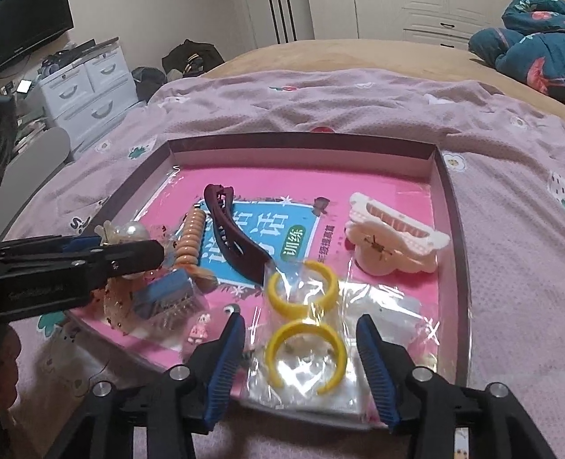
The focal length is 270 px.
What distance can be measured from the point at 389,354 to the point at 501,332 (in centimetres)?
11.1

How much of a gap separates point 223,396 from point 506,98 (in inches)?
24.58

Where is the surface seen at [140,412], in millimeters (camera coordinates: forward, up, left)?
(59, -52, 44)

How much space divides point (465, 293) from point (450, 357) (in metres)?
0.035

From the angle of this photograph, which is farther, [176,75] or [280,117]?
[176,75]

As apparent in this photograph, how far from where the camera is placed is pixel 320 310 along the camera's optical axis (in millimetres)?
126

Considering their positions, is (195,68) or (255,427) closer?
(255,427)

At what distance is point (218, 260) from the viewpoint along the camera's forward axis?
8.09 inches

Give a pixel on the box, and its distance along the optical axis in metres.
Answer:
[454,237], 0.151 metres

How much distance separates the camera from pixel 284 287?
5.61 inches

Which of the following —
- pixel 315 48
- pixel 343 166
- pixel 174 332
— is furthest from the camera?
pixel 315 48

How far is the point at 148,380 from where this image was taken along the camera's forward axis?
0.142 meters

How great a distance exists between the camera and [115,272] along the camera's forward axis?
5.17 inches

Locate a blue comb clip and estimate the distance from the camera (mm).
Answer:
(164, 295), 154 mm

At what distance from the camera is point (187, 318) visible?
0.540ft

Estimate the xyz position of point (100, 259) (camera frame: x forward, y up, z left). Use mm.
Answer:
(120, -14, 96)

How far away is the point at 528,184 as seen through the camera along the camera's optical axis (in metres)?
0.189

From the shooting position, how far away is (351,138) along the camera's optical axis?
0.244m

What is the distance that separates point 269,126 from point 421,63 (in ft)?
2.278
